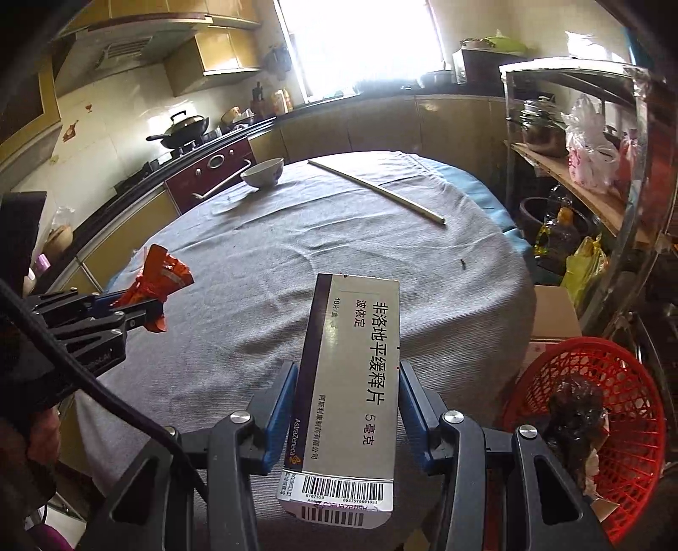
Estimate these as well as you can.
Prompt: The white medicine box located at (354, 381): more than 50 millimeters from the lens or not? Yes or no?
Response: Yes.

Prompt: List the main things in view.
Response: Medicine box, orange wrapper, bowl, long stick, cloth-covered table, red basket, metal shelf, pan, grippers

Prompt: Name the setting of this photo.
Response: A home kitchen

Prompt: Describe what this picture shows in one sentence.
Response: A gripper with blue-tipped jaws holds a white and dark purple medicine box with Chinese text over a cloth-covered table in a kitchen, while another gripper at the left holds a crumpled orange wrapper.

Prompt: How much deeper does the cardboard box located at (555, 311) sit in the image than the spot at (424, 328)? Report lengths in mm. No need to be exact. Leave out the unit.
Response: 162

